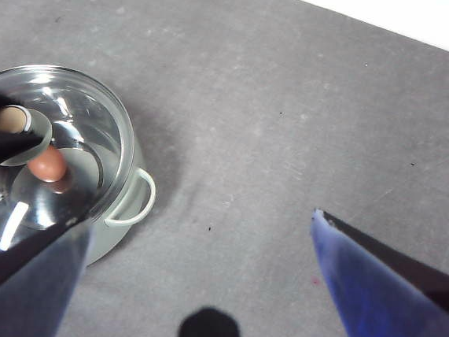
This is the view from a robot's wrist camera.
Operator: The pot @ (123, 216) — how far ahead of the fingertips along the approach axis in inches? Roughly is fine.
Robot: 9
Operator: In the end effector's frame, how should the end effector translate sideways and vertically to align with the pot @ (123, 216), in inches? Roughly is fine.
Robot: 4 to the left, then 6 down
